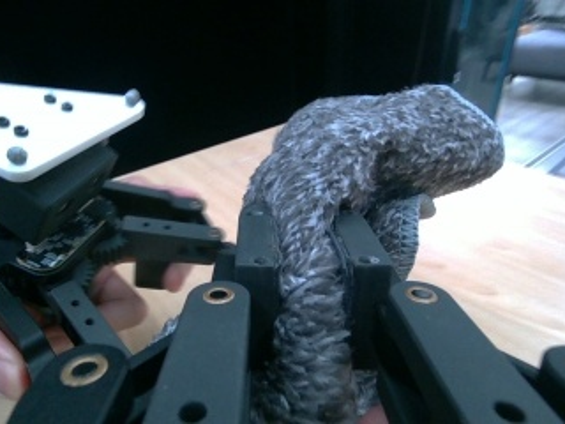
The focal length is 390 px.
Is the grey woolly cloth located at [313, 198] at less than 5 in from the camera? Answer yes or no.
Yes
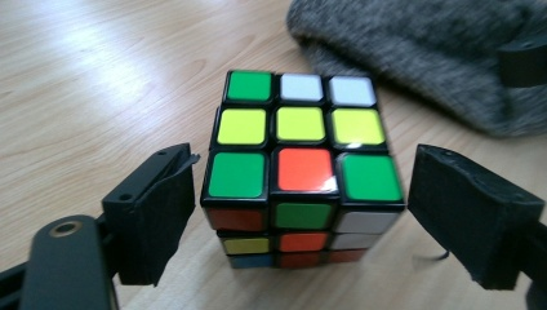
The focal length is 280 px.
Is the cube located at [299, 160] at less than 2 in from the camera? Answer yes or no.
No
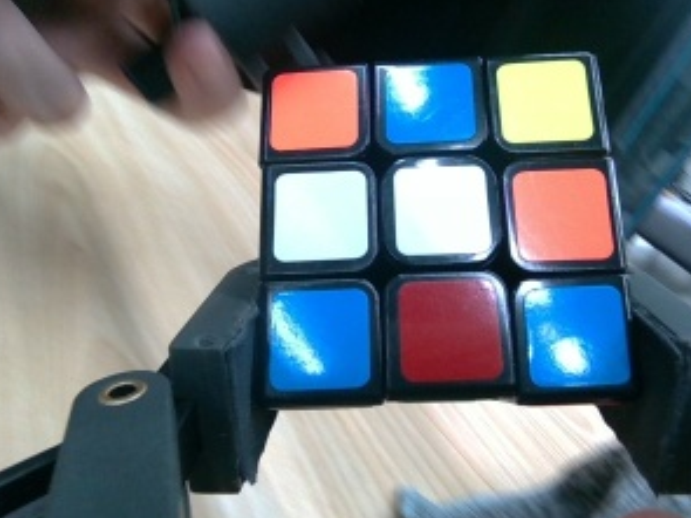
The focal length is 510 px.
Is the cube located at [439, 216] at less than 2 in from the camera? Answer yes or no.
No
